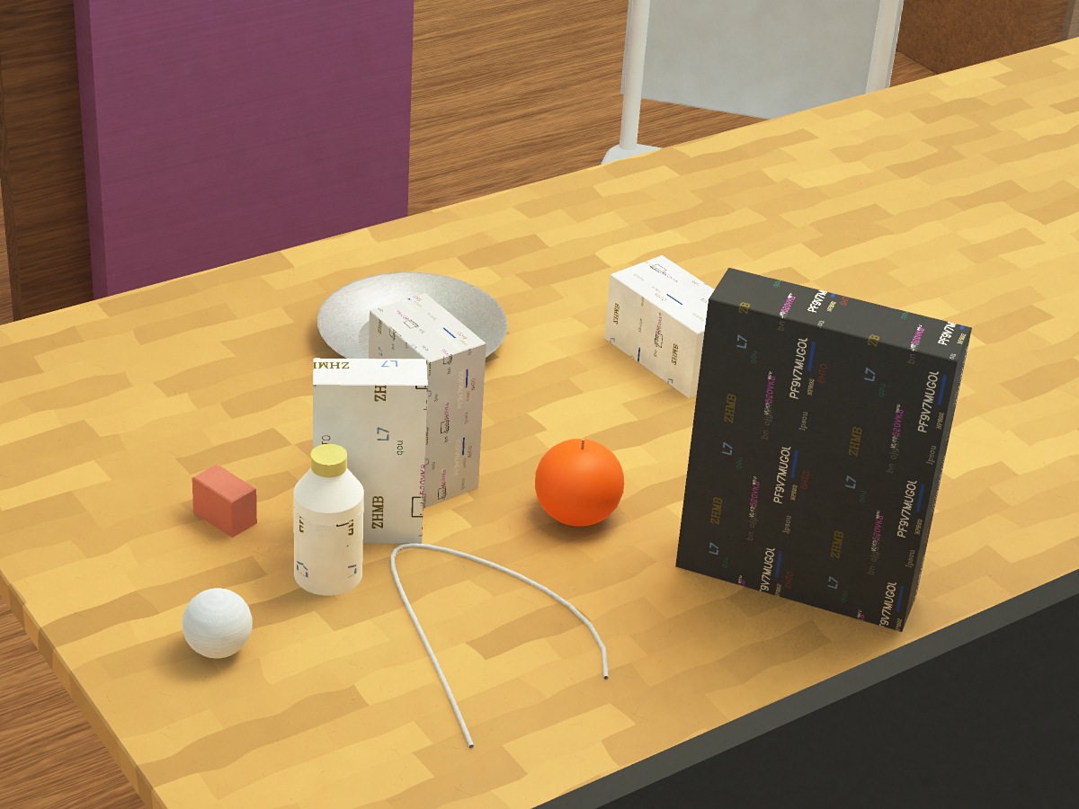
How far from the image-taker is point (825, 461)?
1.76 m

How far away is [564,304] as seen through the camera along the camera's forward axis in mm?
2233

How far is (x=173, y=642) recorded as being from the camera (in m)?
1.76

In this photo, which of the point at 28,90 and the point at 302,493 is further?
the point at 28,90

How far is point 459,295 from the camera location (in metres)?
2.20

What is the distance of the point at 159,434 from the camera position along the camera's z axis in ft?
6.56

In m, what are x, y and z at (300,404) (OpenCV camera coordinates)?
(-0.229, 0.000, 2.055)

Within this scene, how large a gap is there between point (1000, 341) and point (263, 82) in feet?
5.68

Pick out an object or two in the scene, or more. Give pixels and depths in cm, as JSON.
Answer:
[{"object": "bottle", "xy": [328, 524], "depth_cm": 177.9}]

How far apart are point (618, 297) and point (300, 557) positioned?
494mm

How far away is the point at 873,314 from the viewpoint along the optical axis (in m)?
1.72

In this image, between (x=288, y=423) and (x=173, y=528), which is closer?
(x=173, y=528)

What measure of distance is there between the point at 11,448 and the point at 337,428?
0.35 meters

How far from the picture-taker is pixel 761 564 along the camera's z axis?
1.85 metres

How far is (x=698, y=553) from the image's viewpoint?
186.5cm

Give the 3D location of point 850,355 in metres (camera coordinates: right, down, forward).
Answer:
(0.248, -0.039, 1.704)

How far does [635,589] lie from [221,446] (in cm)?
42.1

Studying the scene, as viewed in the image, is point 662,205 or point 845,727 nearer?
point 845,727
